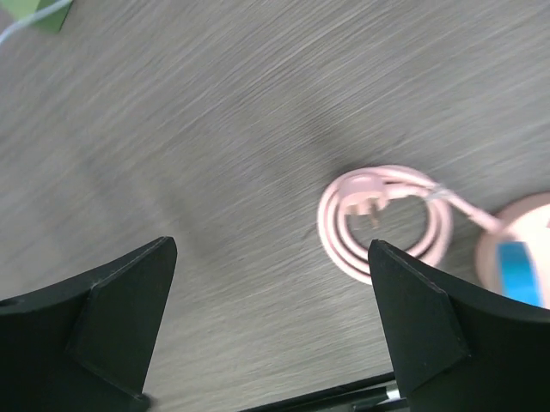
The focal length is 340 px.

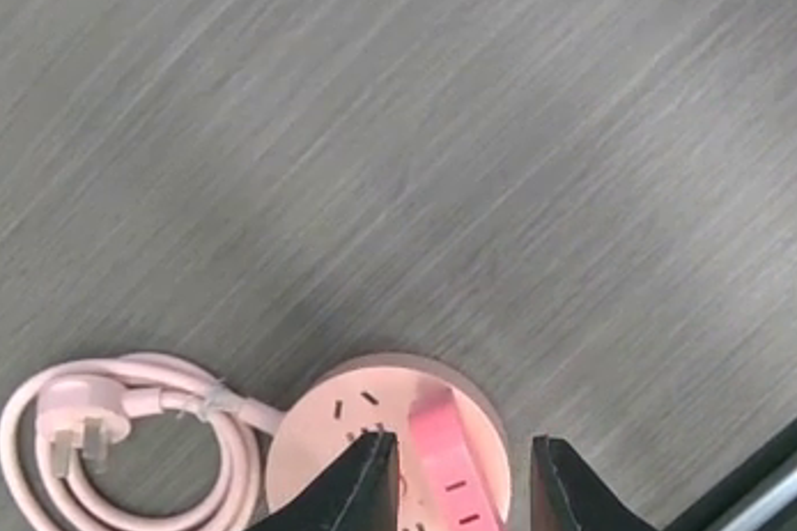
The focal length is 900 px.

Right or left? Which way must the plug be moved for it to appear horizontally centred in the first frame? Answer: left
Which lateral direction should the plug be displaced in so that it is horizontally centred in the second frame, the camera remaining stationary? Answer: right
